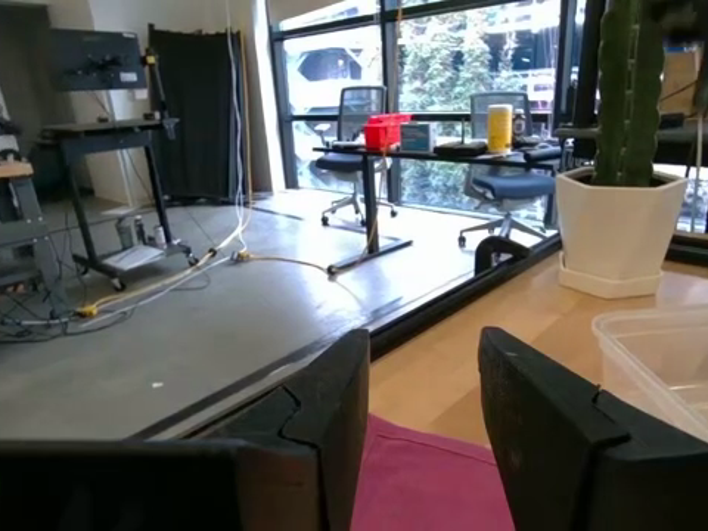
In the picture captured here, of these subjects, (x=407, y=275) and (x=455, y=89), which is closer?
(x=407, y=275)

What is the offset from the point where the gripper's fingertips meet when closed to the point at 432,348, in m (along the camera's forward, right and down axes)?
(0.338, 0.058, 0.058)

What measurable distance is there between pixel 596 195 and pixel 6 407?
6.709 ft

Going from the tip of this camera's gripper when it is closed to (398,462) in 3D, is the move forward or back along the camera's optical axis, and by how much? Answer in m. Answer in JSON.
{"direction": "forward", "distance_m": 0.178}

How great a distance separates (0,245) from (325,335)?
4.725ft

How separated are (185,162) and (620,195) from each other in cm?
392.7

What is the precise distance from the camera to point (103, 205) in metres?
4.08

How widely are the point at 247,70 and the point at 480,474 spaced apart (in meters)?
4.36

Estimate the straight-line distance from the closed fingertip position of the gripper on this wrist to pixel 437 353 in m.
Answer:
0.34

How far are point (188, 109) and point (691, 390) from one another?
4.05m

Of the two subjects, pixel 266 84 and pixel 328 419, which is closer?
pixel 328 419

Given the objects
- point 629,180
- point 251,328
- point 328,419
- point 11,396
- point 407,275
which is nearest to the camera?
point 328,419

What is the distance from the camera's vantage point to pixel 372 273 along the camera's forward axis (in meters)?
2.79

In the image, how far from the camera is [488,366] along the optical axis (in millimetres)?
93

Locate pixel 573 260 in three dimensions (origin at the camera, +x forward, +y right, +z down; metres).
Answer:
(0.566, 0.267, -0.006)

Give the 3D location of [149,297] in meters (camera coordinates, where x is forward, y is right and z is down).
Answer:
(2.654, -1.106, 0.173)

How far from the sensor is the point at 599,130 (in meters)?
0.54

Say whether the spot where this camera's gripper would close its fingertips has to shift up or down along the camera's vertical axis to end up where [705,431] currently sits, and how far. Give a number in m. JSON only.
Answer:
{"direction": "down", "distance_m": 0.064}

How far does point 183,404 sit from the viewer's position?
67.52 inches

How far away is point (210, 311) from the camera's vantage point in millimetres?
2421

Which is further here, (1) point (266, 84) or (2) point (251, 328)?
(1) point (266, 84)

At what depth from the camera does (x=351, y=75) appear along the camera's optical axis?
394.6 cm

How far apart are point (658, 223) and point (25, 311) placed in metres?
2.87

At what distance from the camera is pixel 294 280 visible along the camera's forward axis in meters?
2.74

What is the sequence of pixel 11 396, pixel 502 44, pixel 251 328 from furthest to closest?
pixel 502 44 > pixel 251 328 > pixel 11 396

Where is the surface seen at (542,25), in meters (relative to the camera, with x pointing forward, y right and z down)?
(3.091, 1.248, -1.592)

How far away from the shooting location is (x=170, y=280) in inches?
112.13
